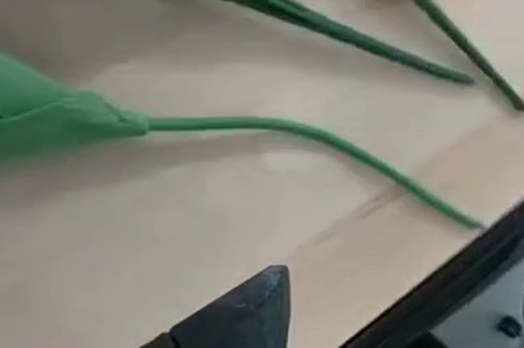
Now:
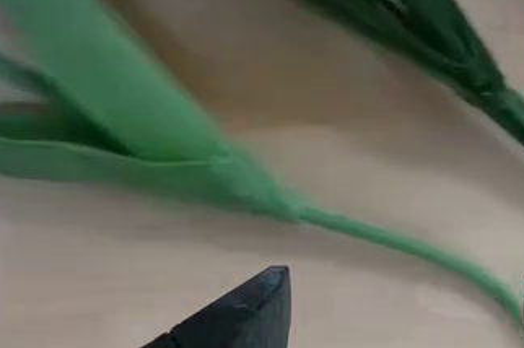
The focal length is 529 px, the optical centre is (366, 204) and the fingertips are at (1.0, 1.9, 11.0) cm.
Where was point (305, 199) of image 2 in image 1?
[145, 112]
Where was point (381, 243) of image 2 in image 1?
[220, 129]
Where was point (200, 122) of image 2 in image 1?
[40, 75]
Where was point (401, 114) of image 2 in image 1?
[181, 27]
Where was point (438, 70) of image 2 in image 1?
out of view
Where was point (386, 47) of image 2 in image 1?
out of view
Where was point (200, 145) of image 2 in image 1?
[48, 93]
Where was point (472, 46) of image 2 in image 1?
out of view
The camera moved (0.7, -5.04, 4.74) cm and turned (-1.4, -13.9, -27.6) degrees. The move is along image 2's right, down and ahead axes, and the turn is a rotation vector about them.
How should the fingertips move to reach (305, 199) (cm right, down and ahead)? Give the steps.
Match in image 1: (145, 112)
Lens distortion: small
With the camera's turn undone = (145, 112) rotated by (1.4, 13.9, 27.6) degrees = (345, 46)
Shift in y = 46 - 199 = -153 px
Pixels from centre = 46 - 204 = -158 px
Depth = (focal length * move down - pixels from centre * move ahead) / shift = (529 * (-5.04) - (-158) * 4.74) / (-153) = (-2666.16 - (-748.92)) / (-153) = -1917.24 / (-153) = 12.5 cm
Right of the camera = (x - centre x) * depth / focal length = (305 - 366) * 12.5 / 529 = -1.4 cm
Down from the camera = (y - centre y) * depth / focal length = (199 - 204) * 12.5 / 529 = -0.1 cm
Offset = (right, down, depth) - fingertips = (-1.4, -0.1, 12.5) - (1.0, 1.9, 11.0) = (-2.4, -2.0, 1.5) cm
Would closing now pinch that exact spot? no
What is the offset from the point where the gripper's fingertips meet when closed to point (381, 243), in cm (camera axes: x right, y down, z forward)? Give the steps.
Match in image 1: (220, 129)
Lens distortion: small
With the camera's turn undone = (220, 129) rotated by (1.4, 13.9, 27.6) degrees = (399, 90)
Shift in y = 90 - 243 = -153 px
Pixels from centre = 90 - 204 = -114 px
Depth = (focal length * move down - pixels from centre * move ahead) / shift = (529 * (-5.04) - (-114) * 4.74) / (-153) = (-2666.16 - (-540.36)) / (-153) = -2125.8 / (-153) = 13.9 cm
Right of the camera = (x - centre x) * depth / focal length = (381 - 366) * 13.9 / 529 = 0.4 cm
Down from the camera = (y - centre y) * depth / focal length = (243 - 204) * 13.9 / 529 = 1.0 cm
Offset = (right, down, depth) - fingertips = (0.4, 1.0, 13.9) - (1.0, 1.9, 11.0) = (-0.6, -0.9, 2.9) cm
Would closing now pinch that exact spot? no
